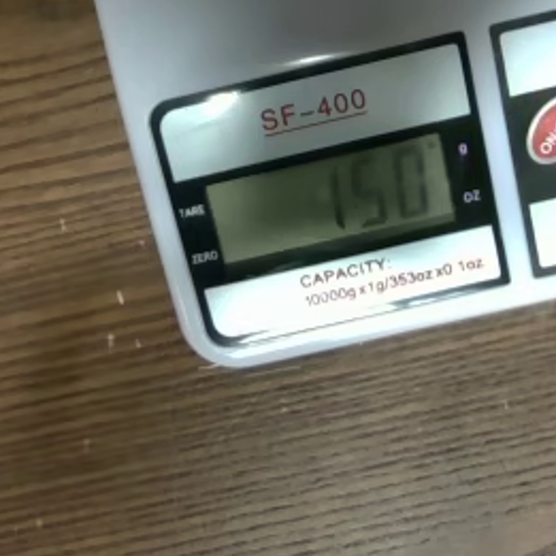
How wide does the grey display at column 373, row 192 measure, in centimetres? I'd say 1.8 cm.
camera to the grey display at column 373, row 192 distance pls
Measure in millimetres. 151 mm, roughly.
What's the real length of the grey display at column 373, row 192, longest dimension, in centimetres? 5.1 cm, roughly.
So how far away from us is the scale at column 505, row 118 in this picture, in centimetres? 14.8 cm.
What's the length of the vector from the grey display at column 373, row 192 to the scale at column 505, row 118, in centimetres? Just about 3.2 cm.
